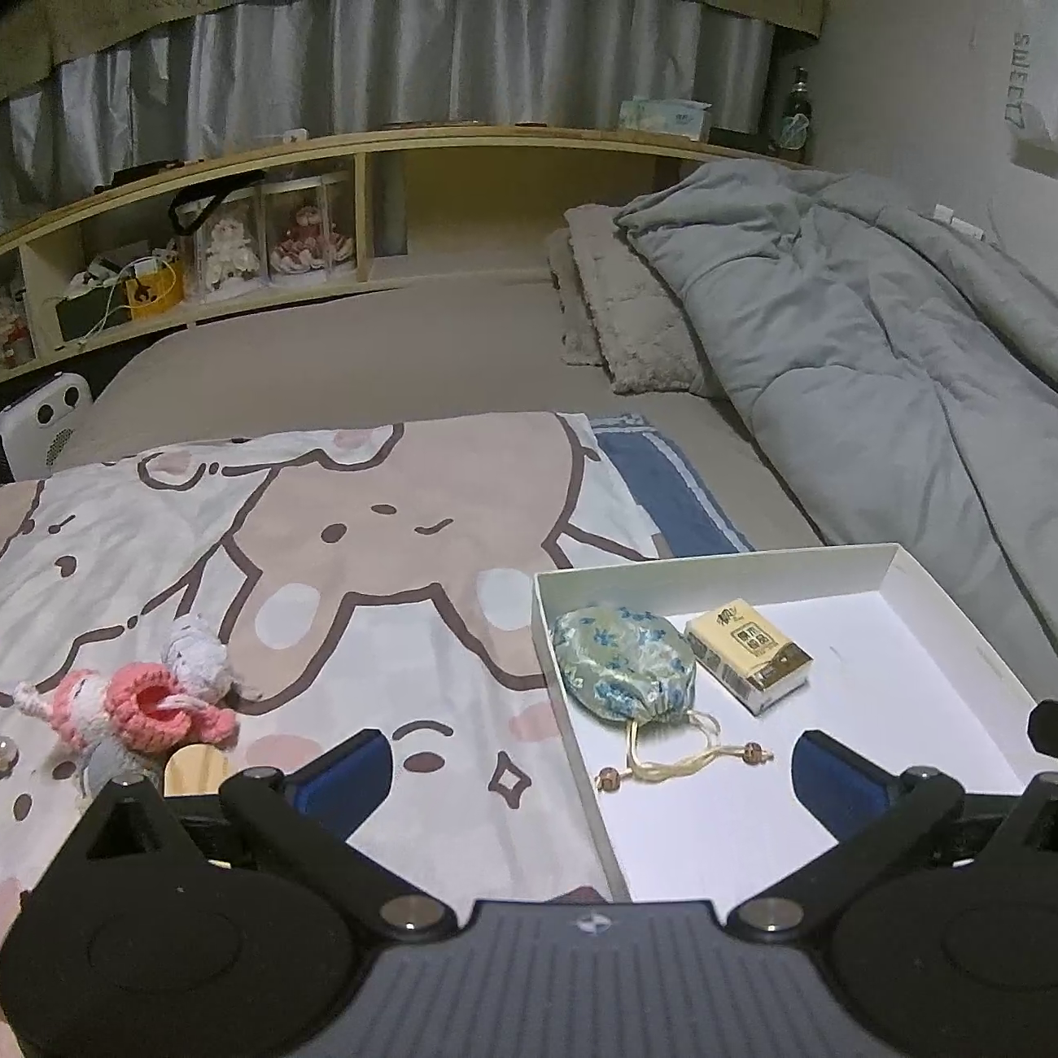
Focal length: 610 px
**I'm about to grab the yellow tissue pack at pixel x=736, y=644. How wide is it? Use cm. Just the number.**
7.7

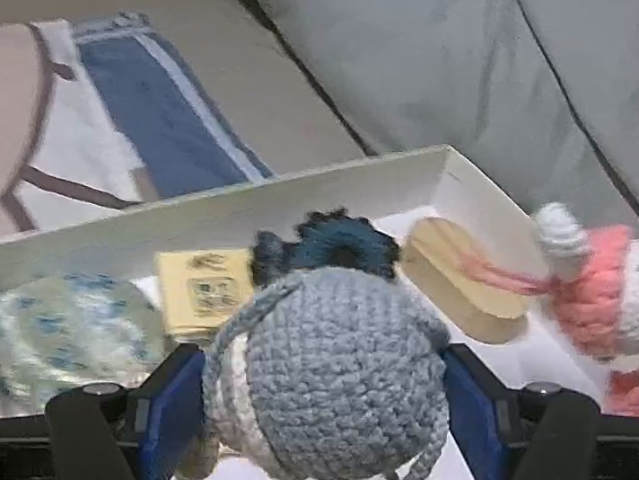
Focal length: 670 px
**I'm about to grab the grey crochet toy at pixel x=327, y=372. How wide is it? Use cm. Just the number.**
5.2

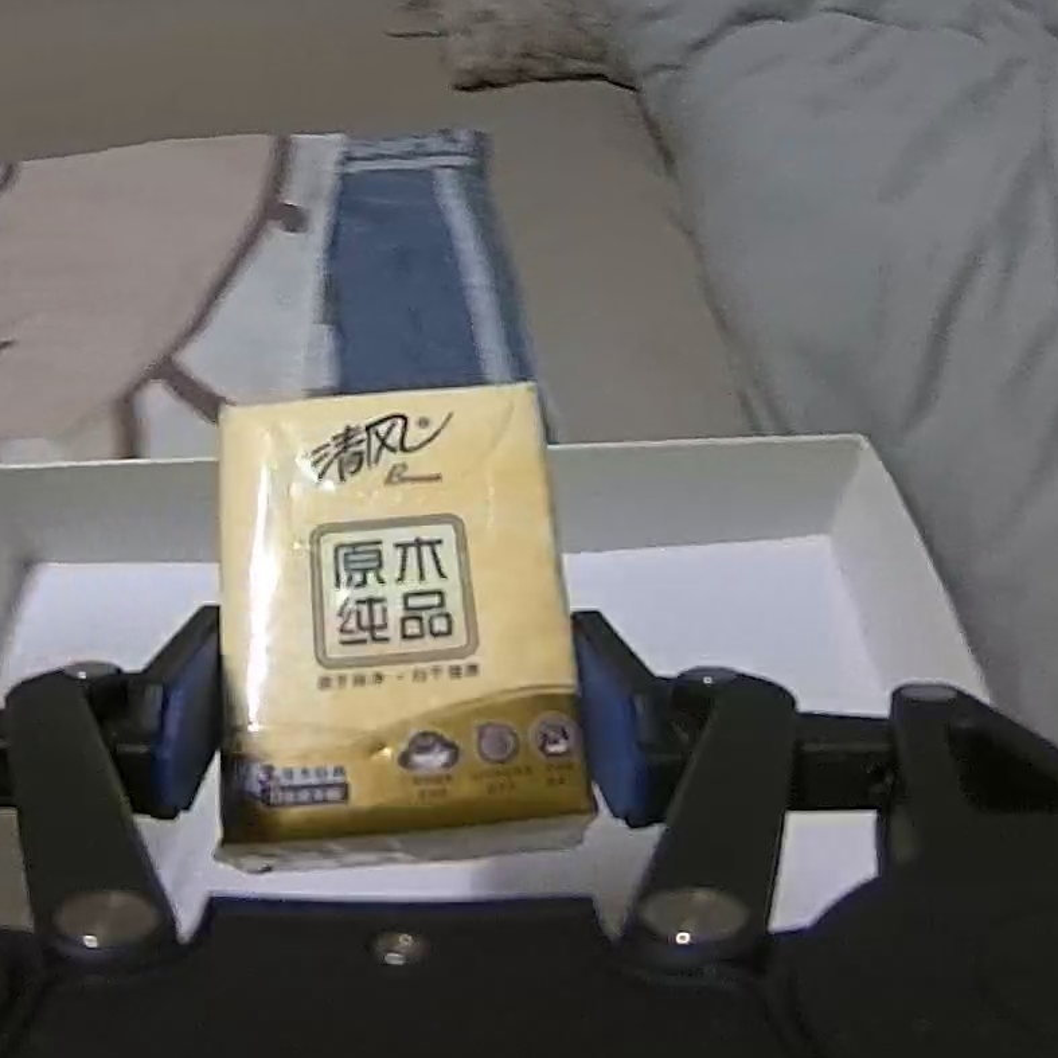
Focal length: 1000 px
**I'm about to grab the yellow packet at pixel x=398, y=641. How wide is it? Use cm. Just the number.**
4.6

